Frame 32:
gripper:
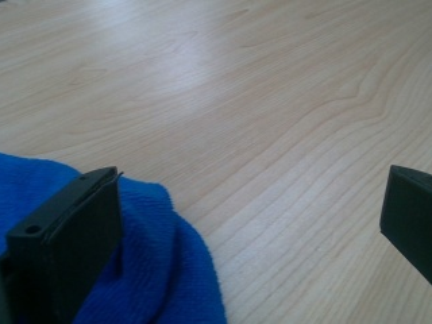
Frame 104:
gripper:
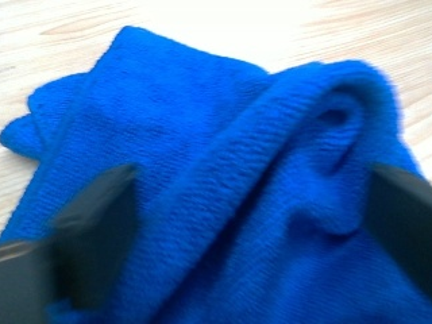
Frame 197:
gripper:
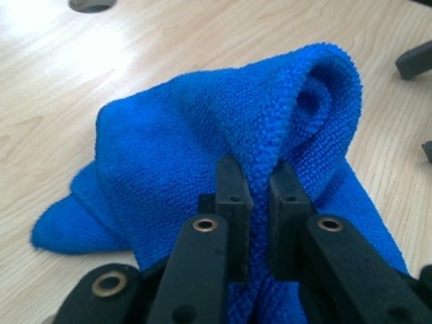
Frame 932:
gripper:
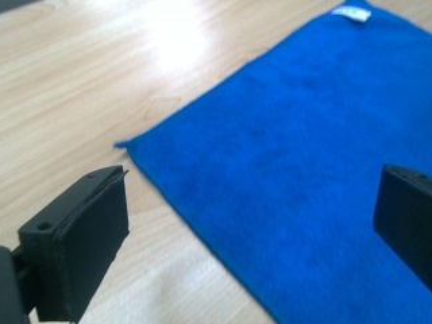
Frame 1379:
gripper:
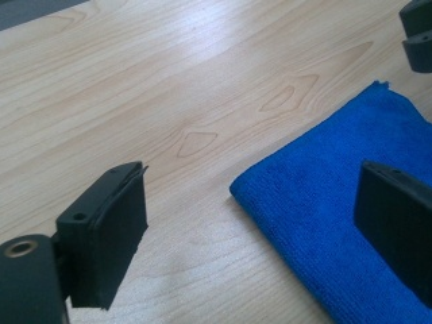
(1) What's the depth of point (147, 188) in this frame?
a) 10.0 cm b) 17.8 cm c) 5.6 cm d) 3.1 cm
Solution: b)
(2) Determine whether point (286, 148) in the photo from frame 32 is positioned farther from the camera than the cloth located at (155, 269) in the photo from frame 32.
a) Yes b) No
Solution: a)
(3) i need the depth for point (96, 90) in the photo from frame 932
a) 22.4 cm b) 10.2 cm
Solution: a)
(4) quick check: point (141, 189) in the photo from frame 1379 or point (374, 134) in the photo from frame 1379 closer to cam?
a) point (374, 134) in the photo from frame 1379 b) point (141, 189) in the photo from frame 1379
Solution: b)
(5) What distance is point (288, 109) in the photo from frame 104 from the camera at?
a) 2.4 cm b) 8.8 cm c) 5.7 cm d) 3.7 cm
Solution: b)
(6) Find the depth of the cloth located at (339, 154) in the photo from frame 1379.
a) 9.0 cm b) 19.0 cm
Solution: b)
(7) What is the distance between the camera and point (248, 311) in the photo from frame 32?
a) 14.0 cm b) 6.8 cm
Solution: a)
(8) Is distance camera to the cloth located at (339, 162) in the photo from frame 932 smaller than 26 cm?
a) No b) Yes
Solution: b)
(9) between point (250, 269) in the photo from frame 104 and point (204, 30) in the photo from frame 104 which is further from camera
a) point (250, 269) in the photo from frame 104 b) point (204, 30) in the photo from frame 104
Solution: b)
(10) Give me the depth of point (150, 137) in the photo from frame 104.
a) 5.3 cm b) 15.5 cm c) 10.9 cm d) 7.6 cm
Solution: c)
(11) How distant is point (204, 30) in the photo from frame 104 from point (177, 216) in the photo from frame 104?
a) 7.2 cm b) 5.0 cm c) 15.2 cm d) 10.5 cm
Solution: c)
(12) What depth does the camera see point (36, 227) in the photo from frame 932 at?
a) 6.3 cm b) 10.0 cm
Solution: a)
